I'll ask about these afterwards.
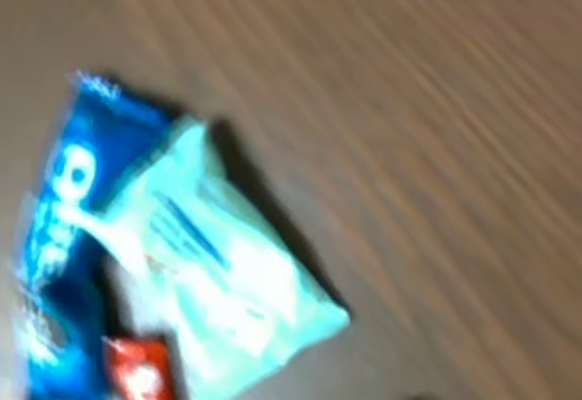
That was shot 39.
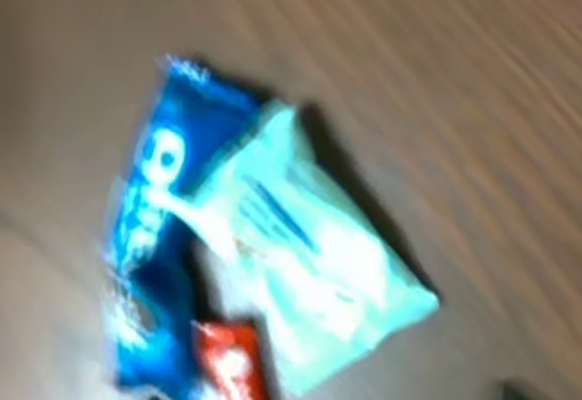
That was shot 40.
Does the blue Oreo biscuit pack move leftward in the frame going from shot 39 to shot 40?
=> no
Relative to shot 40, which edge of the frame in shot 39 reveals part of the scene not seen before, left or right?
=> right
